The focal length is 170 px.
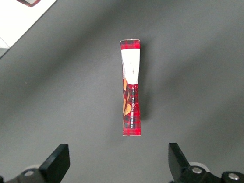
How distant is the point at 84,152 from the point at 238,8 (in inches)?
22.32

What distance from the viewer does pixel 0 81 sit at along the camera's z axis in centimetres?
48.9

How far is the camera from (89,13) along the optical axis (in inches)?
17.14

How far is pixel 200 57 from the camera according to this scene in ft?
1.421

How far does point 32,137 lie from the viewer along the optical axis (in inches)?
20.27

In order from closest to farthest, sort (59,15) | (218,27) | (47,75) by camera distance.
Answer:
(218,27) < (59,15) < (47,75)

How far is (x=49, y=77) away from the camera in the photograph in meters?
0.476

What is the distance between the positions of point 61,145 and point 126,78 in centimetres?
23.7

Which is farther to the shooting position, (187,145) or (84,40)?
(187,145)

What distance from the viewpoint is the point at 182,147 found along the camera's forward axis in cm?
48.5

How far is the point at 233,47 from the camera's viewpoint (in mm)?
421

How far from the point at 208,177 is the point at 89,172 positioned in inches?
19.42

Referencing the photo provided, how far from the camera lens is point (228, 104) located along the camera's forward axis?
0.451 meters

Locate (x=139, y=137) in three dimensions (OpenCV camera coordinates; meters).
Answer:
(0.050, 0.134, 0.489)

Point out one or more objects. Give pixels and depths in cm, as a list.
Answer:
- box (131, 88): 35.6 cm

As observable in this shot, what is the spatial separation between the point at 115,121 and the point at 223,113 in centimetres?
30.3

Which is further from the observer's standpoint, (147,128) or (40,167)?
(147,128)

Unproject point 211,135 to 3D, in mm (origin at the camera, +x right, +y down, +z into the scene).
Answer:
(257, 126, 471)
